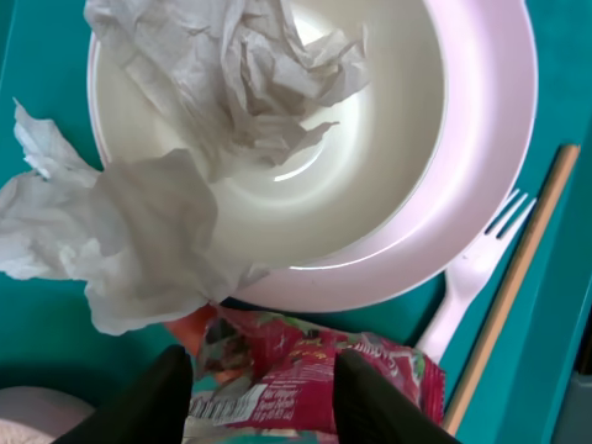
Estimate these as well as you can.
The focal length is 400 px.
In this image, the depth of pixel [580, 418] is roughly 7.7 inches.
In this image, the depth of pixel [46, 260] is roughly 4.1 inches.
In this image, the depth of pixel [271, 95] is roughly 5.1 inches.
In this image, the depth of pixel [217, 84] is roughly 5.1 inches.
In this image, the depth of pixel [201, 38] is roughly 4.6 inches.
